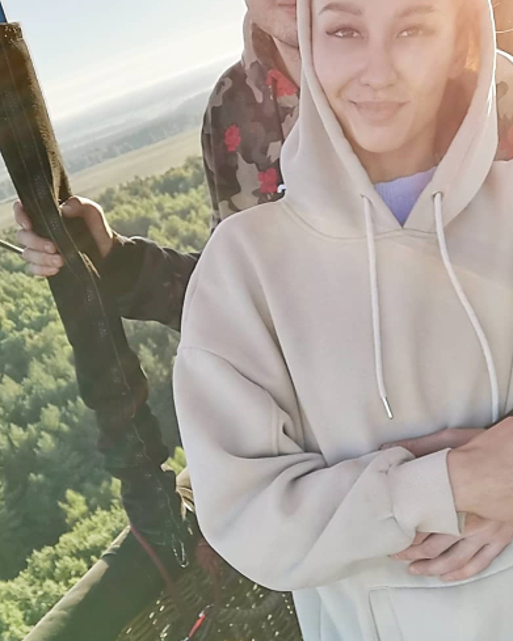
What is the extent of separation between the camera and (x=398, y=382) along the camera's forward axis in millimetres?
444

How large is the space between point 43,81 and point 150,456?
0.27 m

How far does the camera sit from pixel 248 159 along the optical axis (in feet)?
2.16

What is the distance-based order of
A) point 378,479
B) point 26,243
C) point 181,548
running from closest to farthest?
1. point 378,479
2. point 26,243
3. point 181,548

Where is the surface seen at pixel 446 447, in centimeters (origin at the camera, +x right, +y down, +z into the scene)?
(9, 6, 43)

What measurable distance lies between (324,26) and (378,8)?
0.03 m

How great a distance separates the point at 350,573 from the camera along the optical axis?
44 centimetres

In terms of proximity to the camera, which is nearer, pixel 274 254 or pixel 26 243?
pixel 274 254

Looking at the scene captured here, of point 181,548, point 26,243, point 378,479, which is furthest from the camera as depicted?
point 181,548

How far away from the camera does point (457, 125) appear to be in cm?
46

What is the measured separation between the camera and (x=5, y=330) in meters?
0.76

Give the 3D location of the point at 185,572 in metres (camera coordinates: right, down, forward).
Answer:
(-0.06, 0.21, 0.72)

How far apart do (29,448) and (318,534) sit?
412mm

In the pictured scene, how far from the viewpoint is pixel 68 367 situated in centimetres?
74

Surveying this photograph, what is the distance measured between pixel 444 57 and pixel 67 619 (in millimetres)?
487

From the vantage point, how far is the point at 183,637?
713mm

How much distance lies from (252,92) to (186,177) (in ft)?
0.35

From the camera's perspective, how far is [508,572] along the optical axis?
441 mm

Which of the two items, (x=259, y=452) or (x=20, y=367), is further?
(x=20, y=367)

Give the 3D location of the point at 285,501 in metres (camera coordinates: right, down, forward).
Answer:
(0.01, 0.09, 0.41)

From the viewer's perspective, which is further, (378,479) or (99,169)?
(99,169)

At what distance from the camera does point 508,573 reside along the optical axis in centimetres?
44

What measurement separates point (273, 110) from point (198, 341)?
25 cm
